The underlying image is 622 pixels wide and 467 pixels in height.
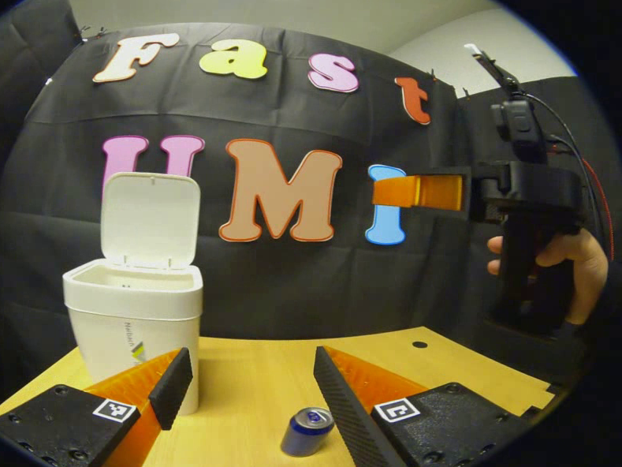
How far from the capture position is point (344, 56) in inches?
28.13

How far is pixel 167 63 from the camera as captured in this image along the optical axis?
52.8 centimetres

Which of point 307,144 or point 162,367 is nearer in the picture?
point 162,367

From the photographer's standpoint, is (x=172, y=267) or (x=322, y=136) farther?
(x=322, y=136)

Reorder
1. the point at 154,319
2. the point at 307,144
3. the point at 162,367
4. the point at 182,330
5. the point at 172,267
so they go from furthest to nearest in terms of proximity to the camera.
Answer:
the point at 307,144, the point at 172,267, the point at 182,330, the point at 154,319, the point at 162,367

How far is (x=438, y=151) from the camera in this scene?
80.2cm

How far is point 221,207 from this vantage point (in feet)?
1.97

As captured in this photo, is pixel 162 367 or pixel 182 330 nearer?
pixel 162 367

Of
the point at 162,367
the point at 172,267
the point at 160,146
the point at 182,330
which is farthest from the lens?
the point at 160,146

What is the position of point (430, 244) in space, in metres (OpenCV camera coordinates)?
(0.426, 0.041, 0.806)

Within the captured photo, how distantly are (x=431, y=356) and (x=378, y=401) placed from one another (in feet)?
2.20

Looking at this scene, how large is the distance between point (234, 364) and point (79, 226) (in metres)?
0.59

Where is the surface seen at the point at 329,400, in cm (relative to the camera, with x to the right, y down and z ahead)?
(1.6, 9.8, 10.3)

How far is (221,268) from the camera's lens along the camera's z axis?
0.62 meters

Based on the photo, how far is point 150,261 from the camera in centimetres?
38.3

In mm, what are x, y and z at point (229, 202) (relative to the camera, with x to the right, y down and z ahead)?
(-207, -91, 605)

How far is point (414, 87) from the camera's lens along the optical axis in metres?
0.78

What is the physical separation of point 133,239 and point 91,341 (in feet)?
0.75

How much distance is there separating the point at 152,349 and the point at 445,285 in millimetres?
939

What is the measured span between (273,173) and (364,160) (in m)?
0.30

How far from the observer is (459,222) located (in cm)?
82.9

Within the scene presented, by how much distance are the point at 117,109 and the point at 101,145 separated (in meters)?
0.14

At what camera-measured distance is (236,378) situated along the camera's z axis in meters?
0.43
